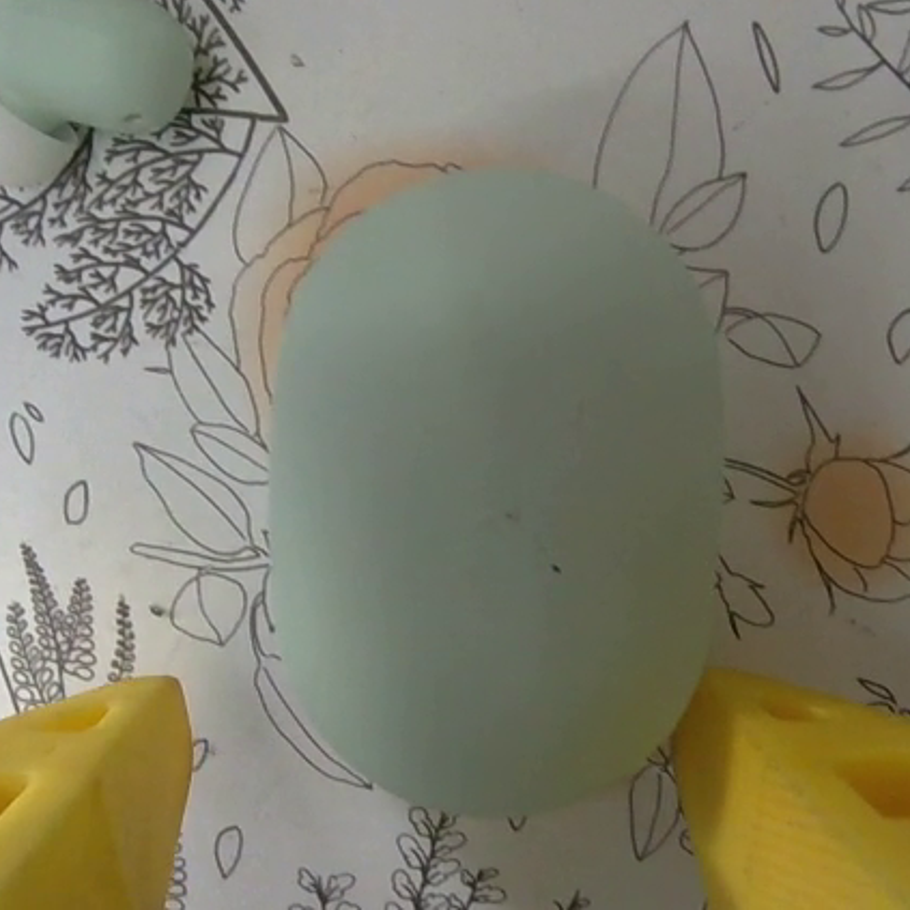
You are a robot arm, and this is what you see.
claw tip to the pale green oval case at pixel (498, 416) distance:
4cm
